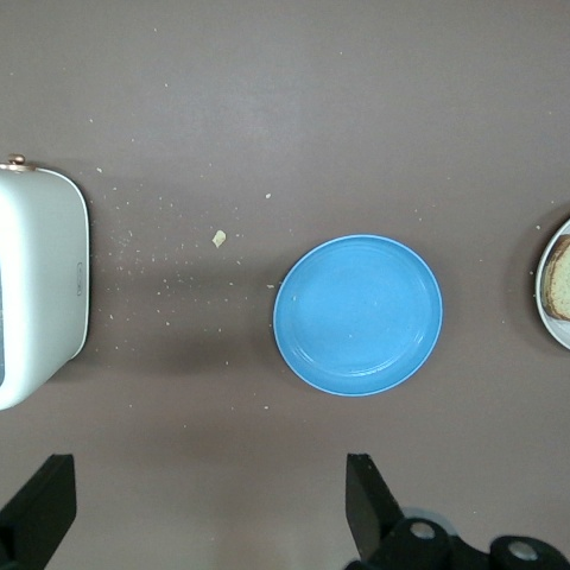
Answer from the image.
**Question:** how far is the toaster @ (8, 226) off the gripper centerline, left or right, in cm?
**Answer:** left by 18.6

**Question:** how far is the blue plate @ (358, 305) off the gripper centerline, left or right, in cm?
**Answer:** right by 15.0

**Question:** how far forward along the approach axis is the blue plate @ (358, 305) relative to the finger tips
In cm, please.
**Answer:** 39.3

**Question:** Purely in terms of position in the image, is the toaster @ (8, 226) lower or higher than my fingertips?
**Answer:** higher

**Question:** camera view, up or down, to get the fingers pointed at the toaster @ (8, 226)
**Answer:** up

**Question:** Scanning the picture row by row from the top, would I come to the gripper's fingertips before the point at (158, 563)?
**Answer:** yes

